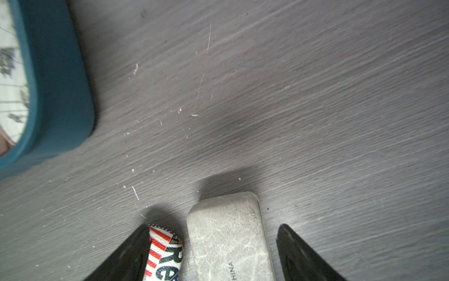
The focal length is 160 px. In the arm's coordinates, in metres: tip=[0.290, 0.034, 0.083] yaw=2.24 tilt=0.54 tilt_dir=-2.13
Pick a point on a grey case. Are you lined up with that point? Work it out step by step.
Grey case: at (228, 243)
Where the gripper would land: (226, 207)
Offset right in the image ≈ 0.001 m
Offset up in the image ≈ -0.029 m
Image right, in the arm's axes = (cos(yaw), sin(yaw)) = (cos(2.24), sin(2.24)) = (-0.620, 0.784)
Image up, in the arm's axes = (-sin(yaw), cos(yaw)) = (-0.784, -0.620)
Move = offset right · image right + offset up · image up = 0.001 · (-0.620, 0.784) + (-0.029) · (-0.784, -0.620) = (0.022, 0.019) m
Target = tip + move = (0.290, 0.034) + (0.022, 0.019) = (0.312, 0.053) m
Length of the move = √(0.022² + 0.019²) = 0.029 m
Lined up (within 0.02 m)? 0.029 ≥ 0.02, so no
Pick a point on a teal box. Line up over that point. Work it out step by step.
Teal box: at (61, 97)
Where the gripper would land: (226, 207)
Offset right in the image ≈ -0.147 m
Offset up in the image ≈ 0.090 m
Image right, in the arm's axes = (cos(yaw), sin(yaw)) = (cos(2.24), sin(2.24)) = (-0.620, 0.784)
Image up, in the arm's axes = (-sin(yaw), cos(yaw)) = (-0.784, -0.620)
Move = offset right · image right + offset up · image up = -0.147 · (-0.620, 0.784) + 0.090 · (-0.784, -0.620) = (0.021, -0.171) m
Target = tip + move = (0.290, 0.034) + (0.021, -0.171) = (0.311, -0.137) m
Length of the move = √(0.021² + (-0.171)²) = 0.172 m
Lined up to begin with (within 0.02 m)? 0.172 ≥ 0.02, so no
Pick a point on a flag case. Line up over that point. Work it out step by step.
Flag case: at (165, 250)
Where the gripper would land: (226, 207)
Offset right in the image ≈ -0.061 m
Offset up in the image ≈ -0.045 m
Image right, in the arm's axes = (cos(yaw), sin(yaw)) = (cos(2.24), sin(2.24)) = (-0.620, 0.784)
Image up, in the arm's axes = (-sin(yaw), cos(yaw)) = (-0.784, -0.620)
Move = offset right · image right + offset up · image up = -0.061 · (-0.620, 0.784) + (-0.045) · (-0.784, -0.620) = (0.073, -0.020) m
Target = tip + move = (0.290, 0.034) + (0.073, -0.020) = (0.363, 0.014) m
Length of the move = √(0.073² + (-0.020)²) = 0.076 m
Lined up to begin with (within 0.02 m)? 0.076 ≥ 0.02, so no
